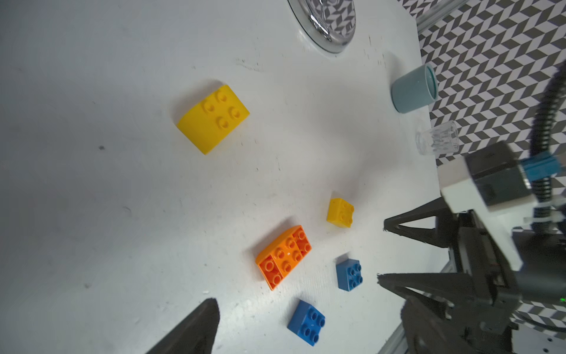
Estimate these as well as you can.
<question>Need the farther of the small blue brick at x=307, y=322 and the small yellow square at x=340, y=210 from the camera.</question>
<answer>small yellow square</answer>
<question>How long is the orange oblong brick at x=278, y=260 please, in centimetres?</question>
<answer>6.3</answer>
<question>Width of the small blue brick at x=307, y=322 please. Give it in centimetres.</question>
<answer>3.5</answer>
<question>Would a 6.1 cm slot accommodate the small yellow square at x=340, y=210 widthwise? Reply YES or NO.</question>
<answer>YES</answer>
